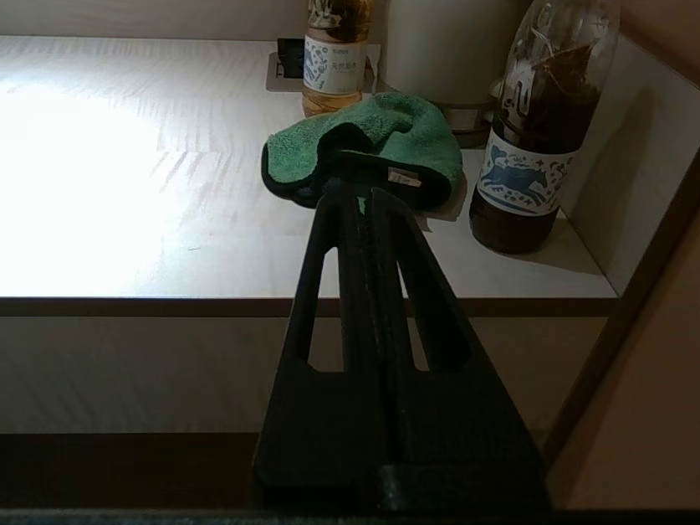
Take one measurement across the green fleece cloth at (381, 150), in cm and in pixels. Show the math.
Actual size ≈ 18.5 cm
Edges: (263, 149), (459, 151)
Size in pixels = √((459 - 263)² + (151 - 149)²) = 196 px
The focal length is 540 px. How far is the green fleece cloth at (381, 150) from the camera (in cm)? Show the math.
Depth = focal length × actual size / size in pixels = 540 × 18.5 / 196 = 51.0 cm
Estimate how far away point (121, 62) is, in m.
0.703
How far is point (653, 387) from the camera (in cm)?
39.4
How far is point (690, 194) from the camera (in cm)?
33.7
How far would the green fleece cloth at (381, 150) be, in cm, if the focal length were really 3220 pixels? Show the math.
Depth = focal length × actual size / size in pixels = 3220 × 18.5 / 196 = 303.9 cm
